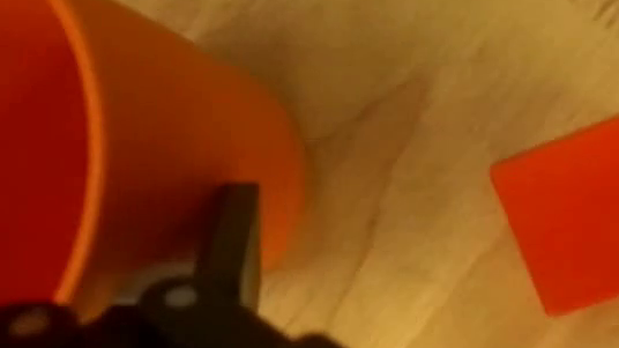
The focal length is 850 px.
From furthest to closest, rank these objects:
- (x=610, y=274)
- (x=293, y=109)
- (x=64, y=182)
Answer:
(x=293, y=109) > (x=64, y=182) > (x=610, y=274)

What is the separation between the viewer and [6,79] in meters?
0.170

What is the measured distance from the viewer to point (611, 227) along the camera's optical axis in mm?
160

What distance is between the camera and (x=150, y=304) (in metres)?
0.115

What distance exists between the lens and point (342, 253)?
8.26 inches

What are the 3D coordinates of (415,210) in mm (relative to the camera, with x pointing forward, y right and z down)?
(204, 25, 9)

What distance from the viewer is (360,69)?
20.6cm

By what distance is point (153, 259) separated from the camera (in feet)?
0.460

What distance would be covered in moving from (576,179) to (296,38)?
0.266 feet

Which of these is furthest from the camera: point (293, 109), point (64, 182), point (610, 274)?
point (293, 109)

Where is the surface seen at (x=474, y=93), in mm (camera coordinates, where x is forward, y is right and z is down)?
(199, 39, -19)

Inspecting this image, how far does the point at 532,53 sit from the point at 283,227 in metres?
0.071

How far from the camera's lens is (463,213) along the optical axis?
7.90 inches

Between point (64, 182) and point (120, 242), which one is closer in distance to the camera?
point (120, 242)

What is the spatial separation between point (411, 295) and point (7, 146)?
0.098m

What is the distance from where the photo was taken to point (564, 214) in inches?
6.41

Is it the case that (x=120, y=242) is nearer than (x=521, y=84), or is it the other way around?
(x=120, y=242)

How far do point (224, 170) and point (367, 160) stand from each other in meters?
0.056

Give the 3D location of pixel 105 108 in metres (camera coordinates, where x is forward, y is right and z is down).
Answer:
(0.122, -0.029, -0.010)

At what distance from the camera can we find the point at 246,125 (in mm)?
173

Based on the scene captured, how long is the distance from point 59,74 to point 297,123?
0.196ft

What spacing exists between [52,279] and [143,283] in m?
0.049

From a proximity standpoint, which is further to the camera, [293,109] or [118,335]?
[293,109]
